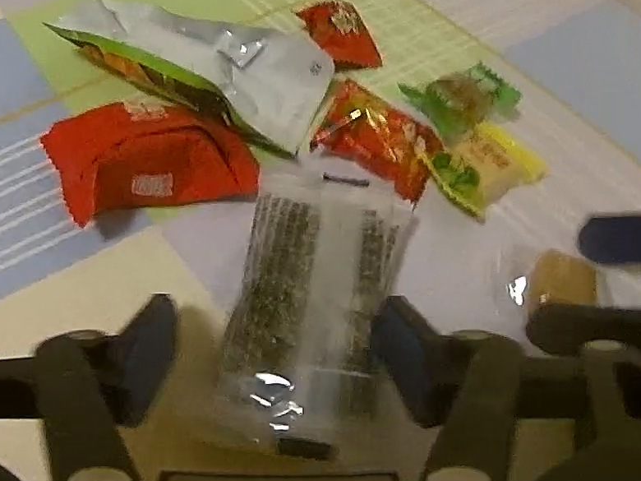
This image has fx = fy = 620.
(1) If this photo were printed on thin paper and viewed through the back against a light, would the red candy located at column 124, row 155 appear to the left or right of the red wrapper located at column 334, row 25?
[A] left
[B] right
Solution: [B]
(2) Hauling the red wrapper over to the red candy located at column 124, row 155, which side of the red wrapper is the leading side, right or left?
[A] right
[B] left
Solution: [B]
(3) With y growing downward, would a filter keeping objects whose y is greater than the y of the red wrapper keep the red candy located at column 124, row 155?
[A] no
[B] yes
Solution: [B]
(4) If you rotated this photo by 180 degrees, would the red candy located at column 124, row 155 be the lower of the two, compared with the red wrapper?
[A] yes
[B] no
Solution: [B]
